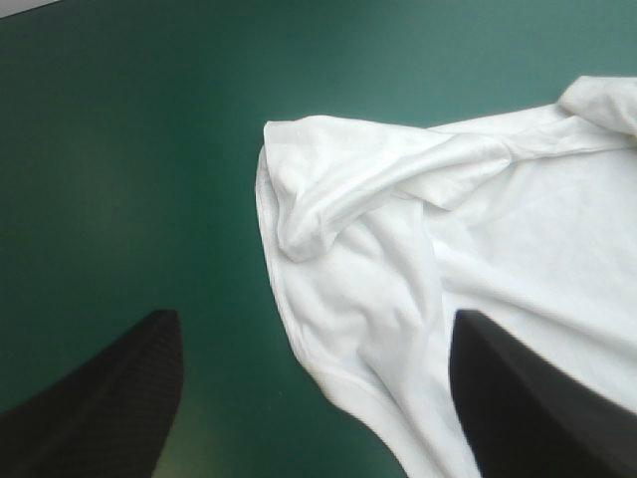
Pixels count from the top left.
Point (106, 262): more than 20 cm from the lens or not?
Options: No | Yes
Yes
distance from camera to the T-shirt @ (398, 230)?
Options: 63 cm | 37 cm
37 cm
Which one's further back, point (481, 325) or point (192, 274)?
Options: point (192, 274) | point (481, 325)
point (192, 274)
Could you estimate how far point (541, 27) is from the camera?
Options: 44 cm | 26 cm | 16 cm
44 cm
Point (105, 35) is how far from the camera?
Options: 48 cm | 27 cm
48 cm
